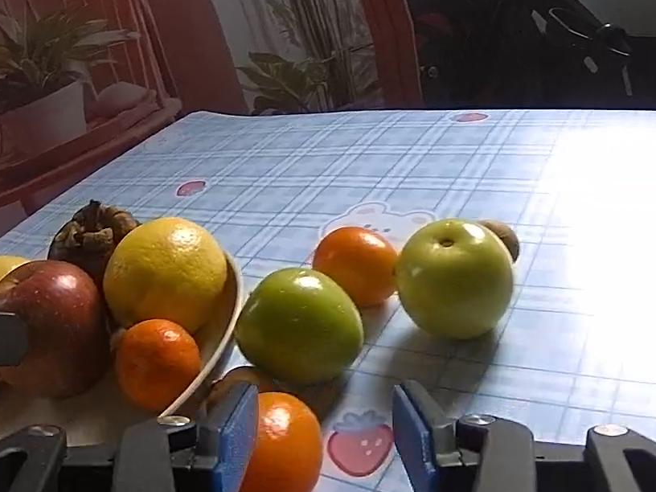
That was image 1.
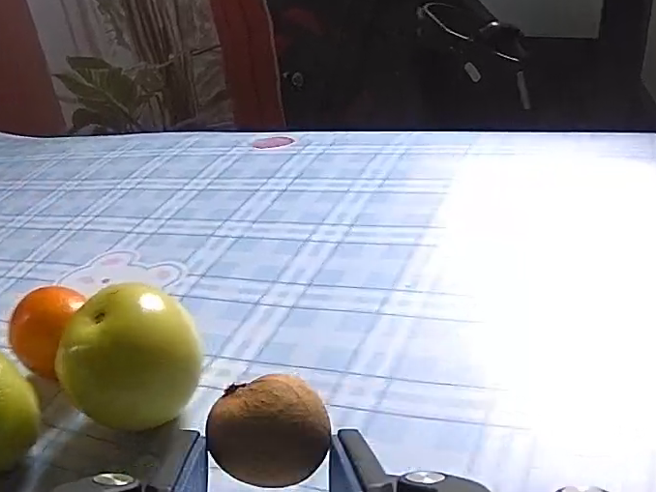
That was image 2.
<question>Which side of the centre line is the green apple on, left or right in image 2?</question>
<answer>left</answer>
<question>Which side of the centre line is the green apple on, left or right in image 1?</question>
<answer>right</answer>
